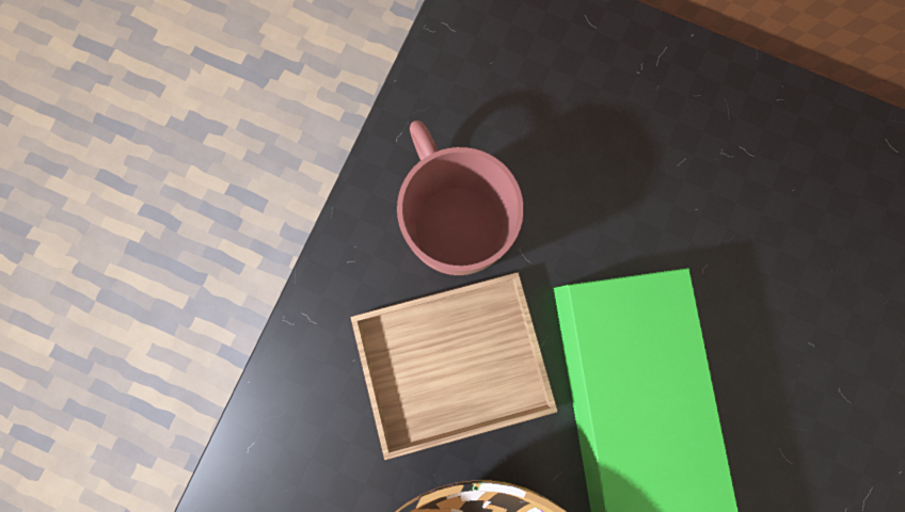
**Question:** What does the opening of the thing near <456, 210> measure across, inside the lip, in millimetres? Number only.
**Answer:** 73

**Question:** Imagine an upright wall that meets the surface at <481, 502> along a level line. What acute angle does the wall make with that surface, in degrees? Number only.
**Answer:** 42

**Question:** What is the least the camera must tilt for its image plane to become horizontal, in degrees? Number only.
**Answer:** 7

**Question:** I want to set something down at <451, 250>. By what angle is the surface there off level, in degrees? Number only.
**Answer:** 0

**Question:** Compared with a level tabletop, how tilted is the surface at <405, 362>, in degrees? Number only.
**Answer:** 0

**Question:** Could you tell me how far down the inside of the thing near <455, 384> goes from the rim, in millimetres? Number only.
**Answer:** 13

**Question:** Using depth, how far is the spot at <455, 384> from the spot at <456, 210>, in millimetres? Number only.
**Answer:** 135

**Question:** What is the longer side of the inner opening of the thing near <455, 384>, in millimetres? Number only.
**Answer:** 121

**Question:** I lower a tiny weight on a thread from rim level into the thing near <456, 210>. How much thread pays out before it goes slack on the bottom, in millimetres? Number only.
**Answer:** 73

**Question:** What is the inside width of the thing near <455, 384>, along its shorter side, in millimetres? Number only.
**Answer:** 97

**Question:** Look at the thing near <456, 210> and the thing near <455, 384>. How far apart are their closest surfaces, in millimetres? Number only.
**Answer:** 8

